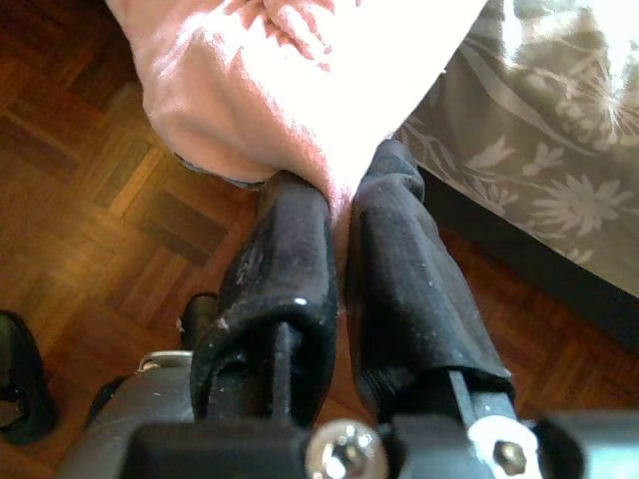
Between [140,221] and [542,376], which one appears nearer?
[140,221]

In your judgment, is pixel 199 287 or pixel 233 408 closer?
pixel 233 408

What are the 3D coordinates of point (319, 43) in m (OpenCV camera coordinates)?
(0.001, -0.040, 0.082)

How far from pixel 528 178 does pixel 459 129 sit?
0.331 ft

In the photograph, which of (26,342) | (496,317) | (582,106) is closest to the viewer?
(582,106)

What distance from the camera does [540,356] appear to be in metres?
0.768

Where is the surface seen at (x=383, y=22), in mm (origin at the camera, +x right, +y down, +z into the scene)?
(15, -48, 88)

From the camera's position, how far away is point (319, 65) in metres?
0.082

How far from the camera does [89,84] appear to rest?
639mm

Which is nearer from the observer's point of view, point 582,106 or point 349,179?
point 349,179

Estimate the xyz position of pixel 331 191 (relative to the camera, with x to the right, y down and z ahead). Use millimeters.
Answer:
(3, -8, 69)

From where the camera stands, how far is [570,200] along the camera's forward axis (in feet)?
1.413

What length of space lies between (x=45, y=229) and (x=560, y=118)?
70.3 cm

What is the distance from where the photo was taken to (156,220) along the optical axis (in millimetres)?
647

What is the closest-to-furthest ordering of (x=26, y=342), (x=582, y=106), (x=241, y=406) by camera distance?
(x=241, y=406) < (x=582, y=106) < (x=26, y=342)

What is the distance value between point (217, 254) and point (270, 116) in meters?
0.607

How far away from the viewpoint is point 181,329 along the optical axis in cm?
62.3

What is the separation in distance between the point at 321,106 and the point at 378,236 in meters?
0.029

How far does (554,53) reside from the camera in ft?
1.029

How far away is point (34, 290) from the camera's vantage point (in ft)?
2.025

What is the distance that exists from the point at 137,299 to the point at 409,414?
64.4 centimetres

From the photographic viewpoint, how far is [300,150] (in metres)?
0.069
